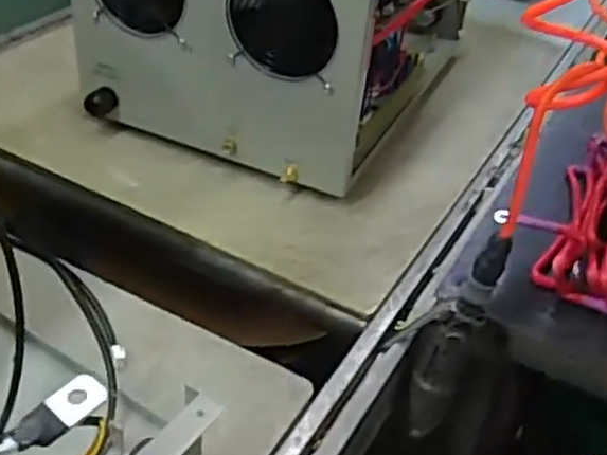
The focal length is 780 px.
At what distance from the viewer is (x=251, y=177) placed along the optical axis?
2.708 ft

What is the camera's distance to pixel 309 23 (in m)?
0.697

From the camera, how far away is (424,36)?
3.574 ft

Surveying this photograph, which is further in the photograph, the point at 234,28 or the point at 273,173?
the point at 273,173

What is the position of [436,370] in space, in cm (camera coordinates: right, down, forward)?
(11.3, 12.1, 66.3)

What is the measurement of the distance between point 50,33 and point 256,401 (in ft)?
2.074

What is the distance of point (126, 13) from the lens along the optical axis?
783 millimetres

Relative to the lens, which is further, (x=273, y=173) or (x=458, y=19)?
(x=458, y=19)

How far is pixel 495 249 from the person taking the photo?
23.48 inches

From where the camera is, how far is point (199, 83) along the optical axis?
2.578ft

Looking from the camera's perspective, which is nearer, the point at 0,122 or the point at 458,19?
the point at 0,122

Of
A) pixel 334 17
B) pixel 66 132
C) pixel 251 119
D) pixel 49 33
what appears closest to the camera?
pixel 334 17

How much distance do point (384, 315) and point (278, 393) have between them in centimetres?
12.8

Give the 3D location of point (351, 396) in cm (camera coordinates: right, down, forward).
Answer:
(3.8, 13.4, 62.6)

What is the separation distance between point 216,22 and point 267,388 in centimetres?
34.9

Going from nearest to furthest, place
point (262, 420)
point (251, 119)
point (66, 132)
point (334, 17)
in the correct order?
1. point (262, 420)
2. point (334, 17)
3. point (251, 119)
4. point (66, 132)

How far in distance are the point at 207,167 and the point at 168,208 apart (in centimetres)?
8.2

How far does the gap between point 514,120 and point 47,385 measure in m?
0.657

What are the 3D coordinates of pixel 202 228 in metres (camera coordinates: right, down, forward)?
(-0.097, 0.000, 0.767)

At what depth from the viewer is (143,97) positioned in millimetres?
829

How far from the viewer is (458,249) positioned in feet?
2.493

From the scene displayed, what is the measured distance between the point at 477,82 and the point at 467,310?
518mm

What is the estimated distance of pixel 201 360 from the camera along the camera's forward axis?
63.1 cm
